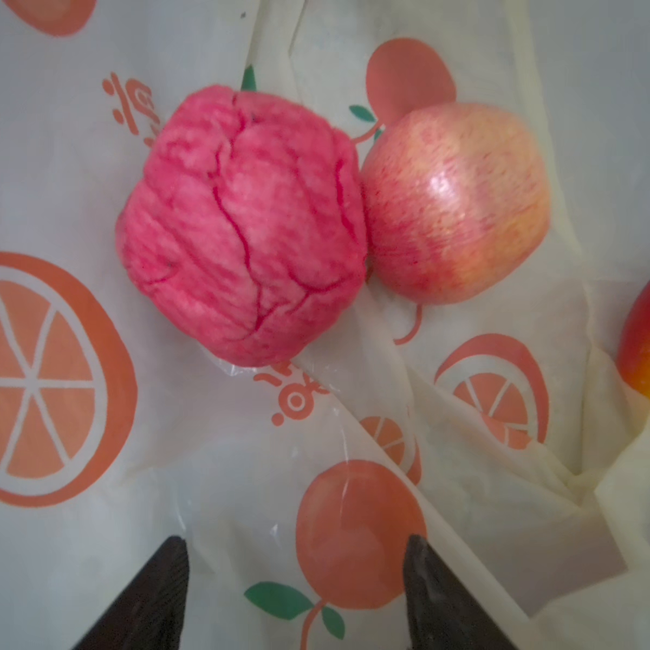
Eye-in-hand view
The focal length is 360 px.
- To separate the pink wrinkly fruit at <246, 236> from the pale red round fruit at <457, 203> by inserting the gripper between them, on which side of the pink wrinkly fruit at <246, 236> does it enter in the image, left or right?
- Right.
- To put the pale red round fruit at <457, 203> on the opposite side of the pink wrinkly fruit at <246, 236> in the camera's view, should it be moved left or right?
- Left.
